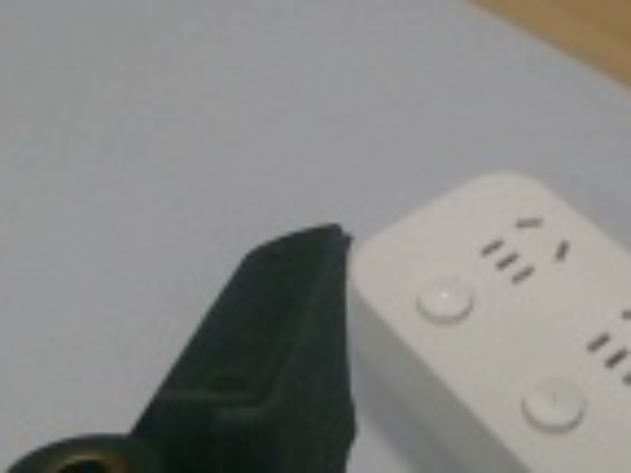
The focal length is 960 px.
Could you estimate how far the white power strip @ [620, 440] is from the camera, in metres? Number only.
Answer:
0.218
Pixel [72, 67] or pixel [203, 221]: which one is farther away from the camera?
Answer:
pixel [72, 67]
Pixel [216, 462] — depth, in metres? Number only.
Answer:
0.071
Compute the depth of pixel [72, 129] in camera coordinates. I need it in metres. Number only.
Answer:
0.364
